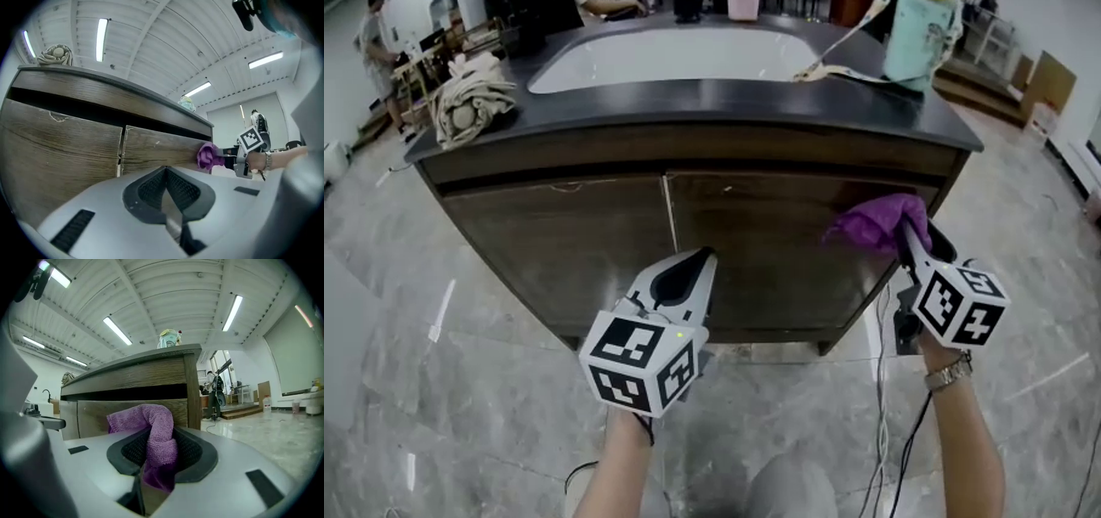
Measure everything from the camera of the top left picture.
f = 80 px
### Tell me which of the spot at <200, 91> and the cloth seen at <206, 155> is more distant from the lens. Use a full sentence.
In terms of distance to the camera, between the spot at <200, 91> and the cloth seen at <206, 155> the larger belongs to the spot at <200, 91>.

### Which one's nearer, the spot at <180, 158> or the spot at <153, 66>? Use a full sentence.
Of the spot at <153, 66> and the spot at <180, 158>, the one nearer the lens is the spot at <180, 158>.

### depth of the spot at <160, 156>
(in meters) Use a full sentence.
The spot at <160, 156> is at a depth of 0.172 metres.

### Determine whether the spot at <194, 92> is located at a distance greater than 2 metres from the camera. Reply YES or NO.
YES

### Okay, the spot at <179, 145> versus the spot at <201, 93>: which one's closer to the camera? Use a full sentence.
Measured from the camera, the closer of the spot at <179, 145> and the spot at <201, 93> is the spot at <179, 145>.

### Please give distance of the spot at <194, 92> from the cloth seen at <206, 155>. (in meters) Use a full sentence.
A string stretched from the spot at <194, 92> to the cloth seen at <206, 155> would measure 2.806 metres.

